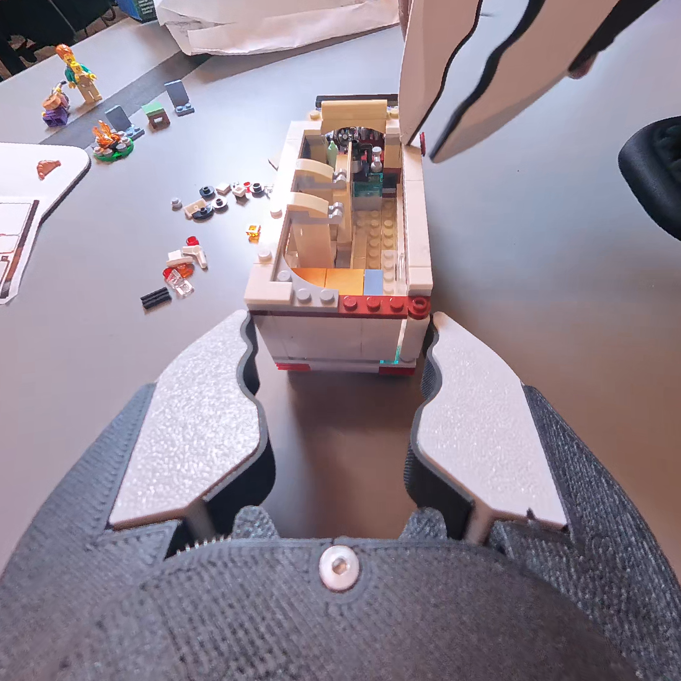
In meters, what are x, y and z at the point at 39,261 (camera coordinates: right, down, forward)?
(-0.201, -0.053, 0.226)

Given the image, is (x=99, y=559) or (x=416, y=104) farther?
(x=416, y=104)

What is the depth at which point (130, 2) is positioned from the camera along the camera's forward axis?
1.405 ft

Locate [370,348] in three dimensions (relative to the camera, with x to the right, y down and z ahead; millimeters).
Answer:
(12, 3, 139)

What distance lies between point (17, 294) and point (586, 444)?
32.6cm

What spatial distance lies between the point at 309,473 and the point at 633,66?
0.45 m

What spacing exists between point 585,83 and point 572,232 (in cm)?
20.0

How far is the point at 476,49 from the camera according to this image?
0.35 meters

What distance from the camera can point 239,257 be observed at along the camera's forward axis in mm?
218

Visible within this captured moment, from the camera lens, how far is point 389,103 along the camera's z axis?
19.0cm

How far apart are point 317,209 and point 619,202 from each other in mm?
216

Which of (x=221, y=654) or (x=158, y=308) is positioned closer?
(x=221, y=654)

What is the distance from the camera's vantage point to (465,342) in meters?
0.11

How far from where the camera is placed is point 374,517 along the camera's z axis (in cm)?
14.0

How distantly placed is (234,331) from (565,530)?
0.10 meters

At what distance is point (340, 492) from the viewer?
0.477 feet

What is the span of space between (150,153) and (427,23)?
0.26m

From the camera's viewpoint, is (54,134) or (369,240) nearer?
(369,240)

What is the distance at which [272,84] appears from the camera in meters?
0.33

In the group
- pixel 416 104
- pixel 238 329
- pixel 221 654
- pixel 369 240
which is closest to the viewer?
pixel 221 654

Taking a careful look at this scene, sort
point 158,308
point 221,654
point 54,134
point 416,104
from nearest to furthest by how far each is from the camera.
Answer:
point 221,654 → point 416,104 → point 158,308 → point 54,134

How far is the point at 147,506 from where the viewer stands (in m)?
0.06

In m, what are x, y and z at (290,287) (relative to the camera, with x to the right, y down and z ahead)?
(-0.017, -0.018, 0.116)
